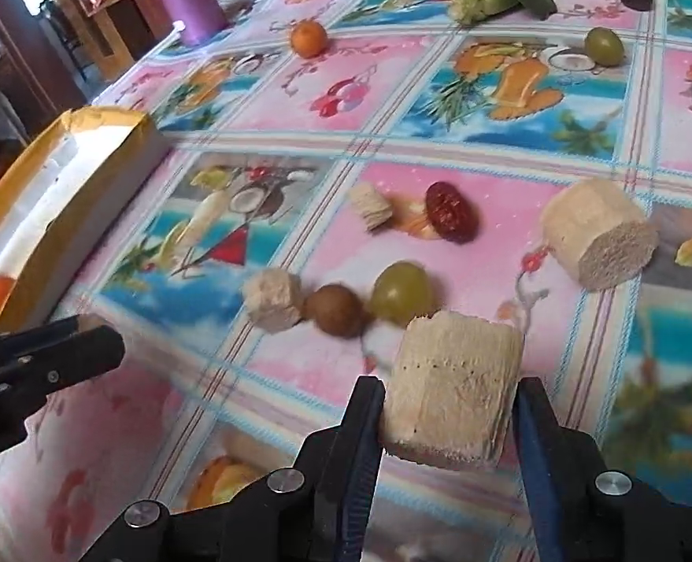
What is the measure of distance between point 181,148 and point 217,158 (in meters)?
0.055

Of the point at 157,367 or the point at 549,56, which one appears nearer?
the point at 157,367

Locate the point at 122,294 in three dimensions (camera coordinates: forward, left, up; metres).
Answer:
(0.273, 0.137, -0.009)

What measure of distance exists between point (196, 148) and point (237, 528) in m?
0.317

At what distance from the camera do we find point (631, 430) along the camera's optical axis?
0.131m

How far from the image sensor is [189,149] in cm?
34.4

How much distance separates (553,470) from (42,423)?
276 millimetres

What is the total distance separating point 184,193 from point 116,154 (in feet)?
0.212

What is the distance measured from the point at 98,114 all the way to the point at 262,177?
0.226 metres

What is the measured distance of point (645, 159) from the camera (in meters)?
0.190

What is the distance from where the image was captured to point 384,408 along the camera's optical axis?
108mm

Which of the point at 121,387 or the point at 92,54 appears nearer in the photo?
the point at 121,387

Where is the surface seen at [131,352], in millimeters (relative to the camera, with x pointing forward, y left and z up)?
(240, 117, -38)

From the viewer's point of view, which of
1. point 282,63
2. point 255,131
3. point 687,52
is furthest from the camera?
point 282,63

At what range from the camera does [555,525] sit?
0.066 meters

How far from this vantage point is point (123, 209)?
334 mm

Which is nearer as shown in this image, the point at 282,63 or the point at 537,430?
the point at 537,430

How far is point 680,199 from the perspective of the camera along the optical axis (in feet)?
0.559

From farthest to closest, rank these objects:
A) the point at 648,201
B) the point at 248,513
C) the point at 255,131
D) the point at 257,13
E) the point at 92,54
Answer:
the point at 92,54, the point at 257,13, the point at 255,131, the point at 648,201, the point at 248,513

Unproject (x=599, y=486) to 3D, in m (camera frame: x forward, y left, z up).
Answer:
(0.069, -0.041, -0.036)

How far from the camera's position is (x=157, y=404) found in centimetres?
21.2

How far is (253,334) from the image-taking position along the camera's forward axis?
0.705 ft

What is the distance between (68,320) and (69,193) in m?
0.251
